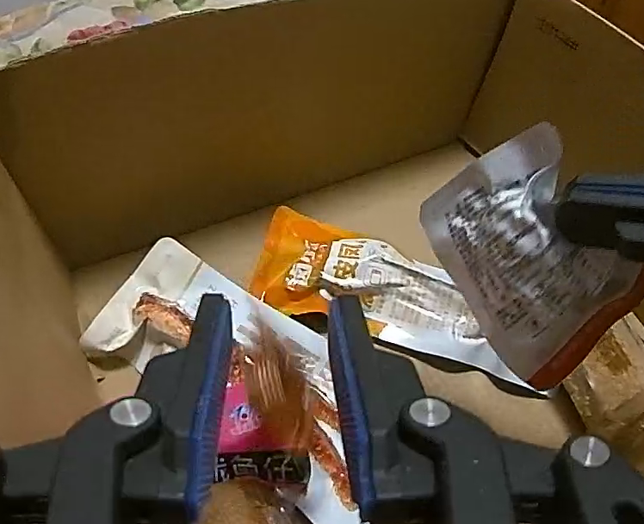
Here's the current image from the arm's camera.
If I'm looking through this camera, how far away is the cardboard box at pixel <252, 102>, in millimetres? 243 millimeters
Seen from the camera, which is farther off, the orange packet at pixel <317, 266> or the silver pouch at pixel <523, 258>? the orange packet
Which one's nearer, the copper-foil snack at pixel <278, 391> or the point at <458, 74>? the copper-foil snack at pixel <278, 391>
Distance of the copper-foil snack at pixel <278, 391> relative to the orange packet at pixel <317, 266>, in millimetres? 72 millimeters
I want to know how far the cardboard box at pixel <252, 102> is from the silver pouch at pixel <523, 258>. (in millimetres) 146 millimeters
